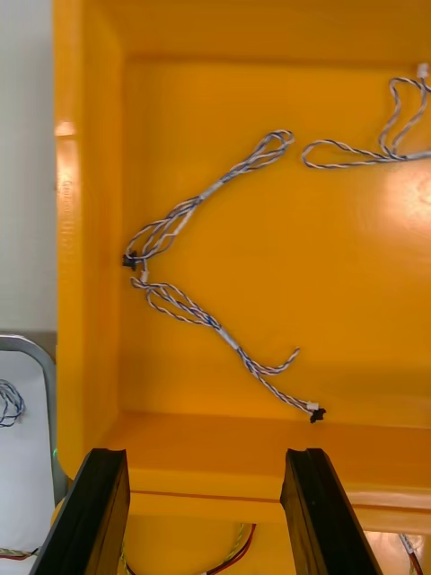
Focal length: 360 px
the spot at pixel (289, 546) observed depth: 29.5 cm
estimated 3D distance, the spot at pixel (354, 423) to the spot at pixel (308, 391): 4.6 cm
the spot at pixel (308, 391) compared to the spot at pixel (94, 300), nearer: the spot at pixel (94, 300)
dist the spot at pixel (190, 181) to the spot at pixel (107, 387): 16.3 cm
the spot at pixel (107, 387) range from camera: 26.0 cm
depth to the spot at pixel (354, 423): 27.9 cm
